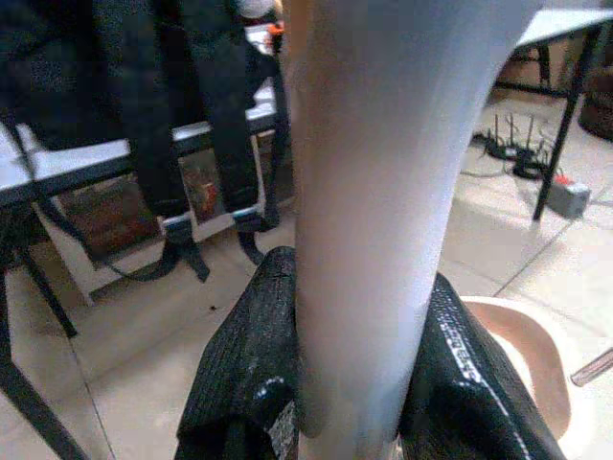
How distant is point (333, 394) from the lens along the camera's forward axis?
0.209 feet

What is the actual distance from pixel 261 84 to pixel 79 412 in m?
0.77

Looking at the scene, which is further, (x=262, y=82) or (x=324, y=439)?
(x=262, y=82)

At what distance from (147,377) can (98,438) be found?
13.9 centimetres

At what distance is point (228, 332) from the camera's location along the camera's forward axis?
0.06m

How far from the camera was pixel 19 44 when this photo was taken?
0.36m

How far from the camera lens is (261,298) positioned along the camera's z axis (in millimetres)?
67

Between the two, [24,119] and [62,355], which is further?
[62,355]

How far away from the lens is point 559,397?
1.526 feet

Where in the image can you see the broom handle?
[382,193]

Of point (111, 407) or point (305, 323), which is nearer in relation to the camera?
point (305, 323)

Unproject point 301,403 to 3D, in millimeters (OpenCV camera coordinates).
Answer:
(-1, 30, 67)

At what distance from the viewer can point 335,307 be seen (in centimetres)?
5.8

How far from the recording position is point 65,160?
39.7 cm

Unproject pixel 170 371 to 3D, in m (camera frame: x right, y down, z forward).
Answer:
(-0.311, 0.312, 0.872)

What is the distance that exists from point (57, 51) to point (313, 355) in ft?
1.41

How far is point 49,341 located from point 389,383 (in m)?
1.13

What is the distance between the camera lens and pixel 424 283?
5.8 centimetres
